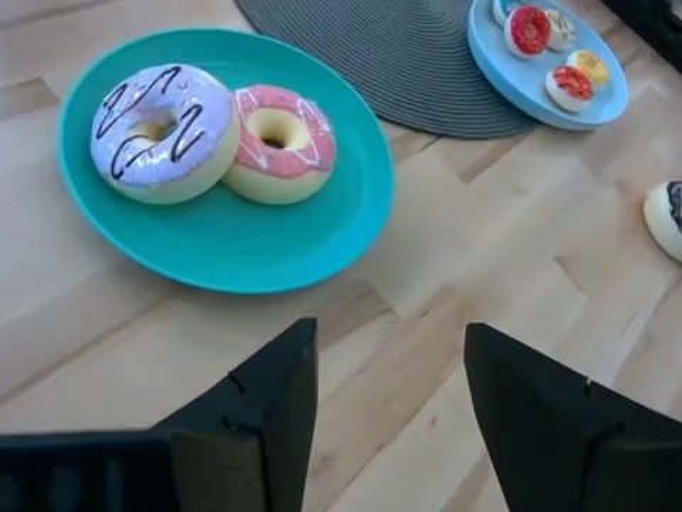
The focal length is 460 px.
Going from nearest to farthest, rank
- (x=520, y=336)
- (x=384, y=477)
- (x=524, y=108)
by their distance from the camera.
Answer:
(x=384, y=477), (x=520, y=336), (x=524, y=108)

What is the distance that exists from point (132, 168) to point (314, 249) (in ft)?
0.368

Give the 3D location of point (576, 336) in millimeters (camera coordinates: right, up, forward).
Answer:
(178, -61, 341)

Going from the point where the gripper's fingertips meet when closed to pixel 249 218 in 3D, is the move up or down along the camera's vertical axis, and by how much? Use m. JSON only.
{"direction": "up", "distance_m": 0.044}

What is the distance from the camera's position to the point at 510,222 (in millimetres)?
362

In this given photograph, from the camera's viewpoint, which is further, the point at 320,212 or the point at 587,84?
the point at 587,84

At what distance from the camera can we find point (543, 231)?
0.370 m

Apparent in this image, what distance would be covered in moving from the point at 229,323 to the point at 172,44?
0.184 metres

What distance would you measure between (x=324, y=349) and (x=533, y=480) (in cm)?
20.5

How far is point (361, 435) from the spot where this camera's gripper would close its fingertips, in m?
0.175

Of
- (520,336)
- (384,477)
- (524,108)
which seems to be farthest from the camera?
(524,108)

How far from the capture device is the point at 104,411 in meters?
0.227

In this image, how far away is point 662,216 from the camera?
398 millimetres

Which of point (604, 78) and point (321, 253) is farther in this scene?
point (604, 78)

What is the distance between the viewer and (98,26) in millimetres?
305

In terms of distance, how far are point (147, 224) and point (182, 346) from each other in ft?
0.235

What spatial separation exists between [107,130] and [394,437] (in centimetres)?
23.8

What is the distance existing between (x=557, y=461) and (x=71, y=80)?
32.6 cm

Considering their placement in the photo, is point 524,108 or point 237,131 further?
point 524,108

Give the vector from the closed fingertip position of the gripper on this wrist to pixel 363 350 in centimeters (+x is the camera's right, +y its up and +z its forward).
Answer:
(0.0, -3.8, 17.4)

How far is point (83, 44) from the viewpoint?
29.7cm

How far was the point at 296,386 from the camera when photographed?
77 mm

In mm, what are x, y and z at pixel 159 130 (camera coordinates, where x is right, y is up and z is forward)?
(-102, 71, 264)

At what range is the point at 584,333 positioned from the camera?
345 mm

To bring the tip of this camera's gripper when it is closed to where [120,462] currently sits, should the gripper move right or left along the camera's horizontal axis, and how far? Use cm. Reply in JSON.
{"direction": "left", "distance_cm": 3.1}

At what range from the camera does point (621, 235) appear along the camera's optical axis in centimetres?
40.0

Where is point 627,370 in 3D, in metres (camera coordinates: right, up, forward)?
(0.222, -0.089, 0.346)
